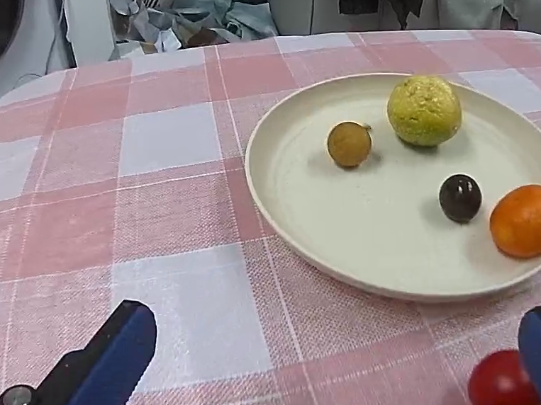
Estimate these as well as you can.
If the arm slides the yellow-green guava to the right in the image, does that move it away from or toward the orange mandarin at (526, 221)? Toward.
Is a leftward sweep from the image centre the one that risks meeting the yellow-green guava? No.
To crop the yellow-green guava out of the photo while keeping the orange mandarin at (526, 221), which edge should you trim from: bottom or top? Top.
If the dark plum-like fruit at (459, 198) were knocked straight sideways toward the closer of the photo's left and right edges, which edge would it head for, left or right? Right.
